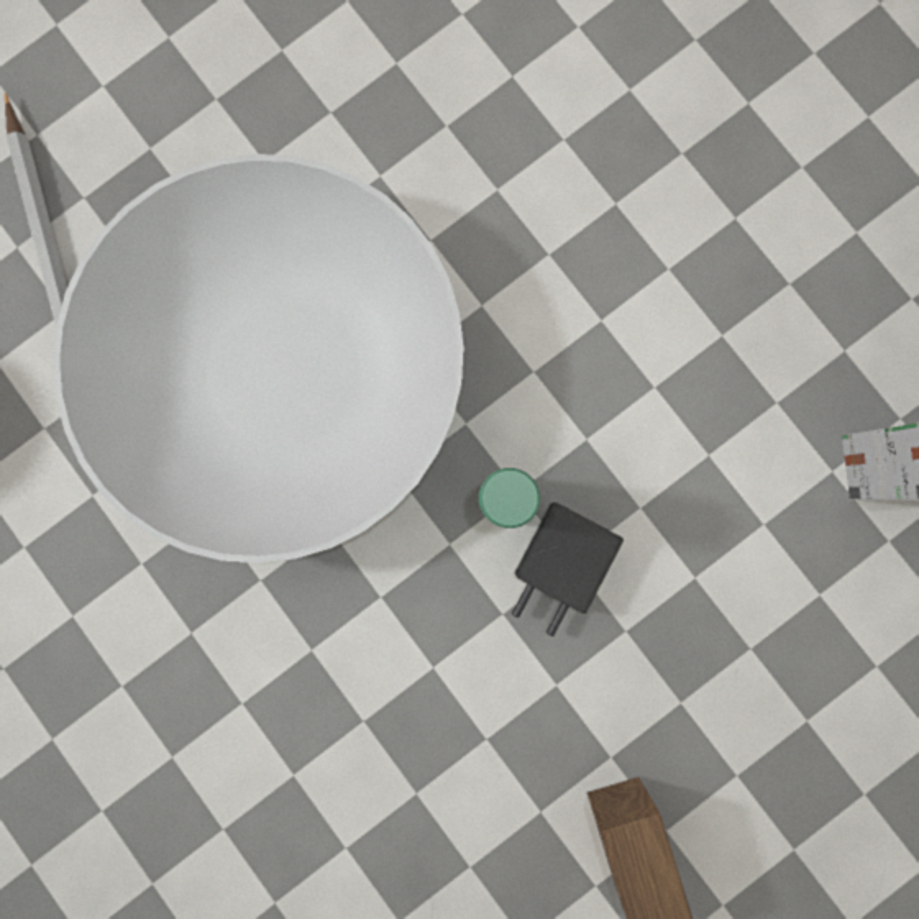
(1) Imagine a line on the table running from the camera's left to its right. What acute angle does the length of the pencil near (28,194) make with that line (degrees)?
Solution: approx. 73 deg
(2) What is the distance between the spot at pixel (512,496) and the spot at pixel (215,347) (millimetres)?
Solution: approx. 184 mm
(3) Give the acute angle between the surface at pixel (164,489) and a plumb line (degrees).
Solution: approx. 42 deg
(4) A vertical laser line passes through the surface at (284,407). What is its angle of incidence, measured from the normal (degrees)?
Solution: approx. 0 deg
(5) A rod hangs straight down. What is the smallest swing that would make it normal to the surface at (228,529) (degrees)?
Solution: approx. 52 deg
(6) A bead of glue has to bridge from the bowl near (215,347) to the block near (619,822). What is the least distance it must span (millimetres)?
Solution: approx. 167 mm
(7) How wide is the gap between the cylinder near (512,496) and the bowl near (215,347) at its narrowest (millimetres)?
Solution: approx. 24 mm
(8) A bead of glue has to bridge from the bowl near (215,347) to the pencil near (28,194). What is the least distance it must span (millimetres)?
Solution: approx. 28 mm
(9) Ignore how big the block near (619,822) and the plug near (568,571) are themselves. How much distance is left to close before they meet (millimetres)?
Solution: approx. 79 mm
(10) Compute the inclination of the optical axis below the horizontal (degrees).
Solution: approx. 86 deg
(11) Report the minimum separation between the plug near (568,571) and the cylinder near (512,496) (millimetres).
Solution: approx. 11 mm
